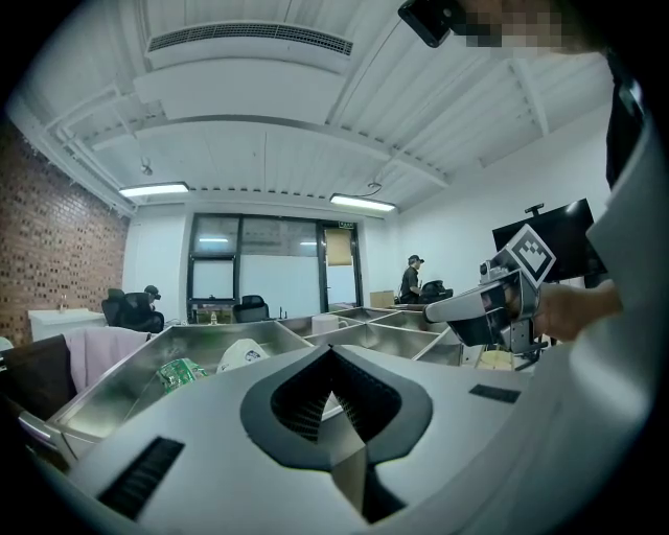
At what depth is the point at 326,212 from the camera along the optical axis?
3.46 meters

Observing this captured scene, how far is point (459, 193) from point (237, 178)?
387.7 centimetres

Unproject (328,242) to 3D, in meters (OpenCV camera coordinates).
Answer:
(-0.115, -0.548, 3.580)

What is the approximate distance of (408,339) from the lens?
36.2cm

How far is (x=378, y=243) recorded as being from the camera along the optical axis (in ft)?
12.56

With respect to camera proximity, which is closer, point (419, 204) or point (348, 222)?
point (419, 204)

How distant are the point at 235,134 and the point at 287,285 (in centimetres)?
259.6

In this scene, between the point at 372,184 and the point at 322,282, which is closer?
the point at 372,184

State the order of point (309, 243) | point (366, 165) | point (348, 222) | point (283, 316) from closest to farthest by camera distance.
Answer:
point (366, 165) < point (283, 316) < point (309, 243) < point (348, 222)

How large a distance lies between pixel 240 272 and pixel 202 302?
93.0 cm

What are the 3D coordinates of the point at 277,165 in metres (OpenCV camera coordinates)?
(-0.870, -1.572, 2.126)

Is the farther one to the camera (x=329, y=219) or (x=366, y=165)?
(x=329, y=219)

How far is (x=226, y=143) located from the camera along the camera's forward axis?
148.3cm

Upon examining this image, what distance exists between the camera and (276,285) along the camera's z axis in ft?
9.67

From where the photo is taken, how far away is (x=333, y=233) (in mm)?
3680

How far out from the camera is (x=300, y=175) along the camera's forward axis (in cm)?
242.6

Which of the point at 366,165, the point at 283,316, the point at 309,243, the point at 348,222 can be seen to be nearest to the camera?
the point at 366,165

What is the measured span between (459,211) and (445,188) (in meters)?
0.56

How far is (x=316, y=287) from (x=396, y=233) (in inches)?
93.00

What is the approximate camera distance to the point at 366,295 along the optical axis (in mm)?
3648

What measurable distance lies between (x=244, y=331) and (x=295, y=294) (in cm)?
265.0

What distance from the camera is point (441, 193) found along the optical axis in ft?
8.50

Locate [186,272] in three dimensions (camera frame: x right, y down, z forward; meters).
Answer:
(-2.653, 0.098, 2.238)
